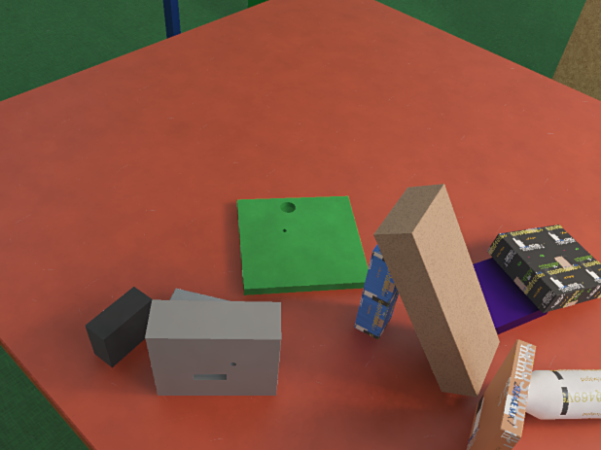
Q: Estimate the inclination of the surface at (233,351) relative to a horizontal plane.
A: around 90°
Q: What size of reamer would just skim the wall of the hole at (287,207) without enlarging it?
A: around 24 mm
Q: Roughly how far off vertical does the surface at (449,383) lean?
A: around 0°
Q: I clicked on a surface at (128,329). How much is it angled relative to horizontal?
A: around 90°
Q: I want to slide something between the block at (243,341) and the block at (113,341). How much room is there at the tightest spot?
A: around 39 mm
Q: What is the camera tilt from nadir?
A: around 45°
